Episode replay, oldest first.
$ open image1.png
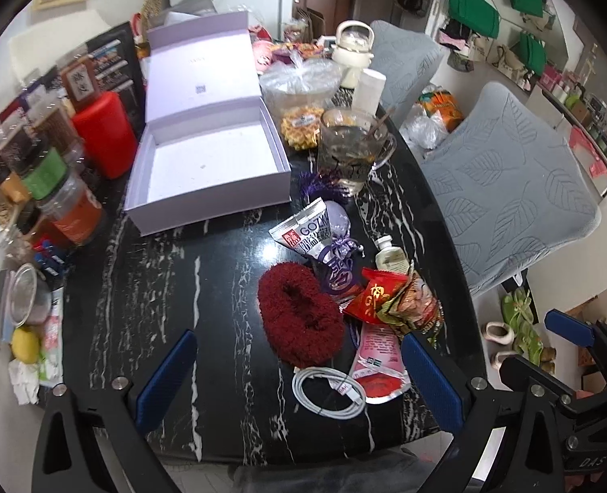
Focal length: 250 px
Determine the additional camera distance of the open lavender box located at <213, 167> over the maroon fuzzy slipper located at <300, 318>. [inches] 5.7
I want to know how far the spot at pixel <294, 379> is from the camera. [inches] 8.7
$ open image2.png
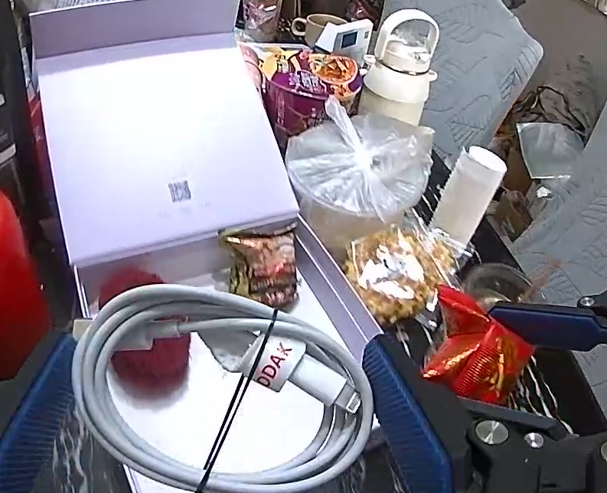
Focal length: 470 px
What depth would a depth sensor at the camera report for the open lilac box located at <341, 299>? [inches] 16.8
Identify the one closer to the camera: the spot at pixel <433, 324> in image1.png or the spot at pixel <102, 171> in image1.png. spot at pixel <433, 324> in image1.png
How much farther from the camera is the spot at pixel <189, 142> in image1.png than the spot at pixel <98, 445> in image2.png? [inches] 3.1
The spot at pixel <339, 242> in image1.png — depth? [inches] 11.3
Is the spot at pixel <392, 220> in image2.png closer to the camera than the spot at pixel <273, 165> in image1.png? No.
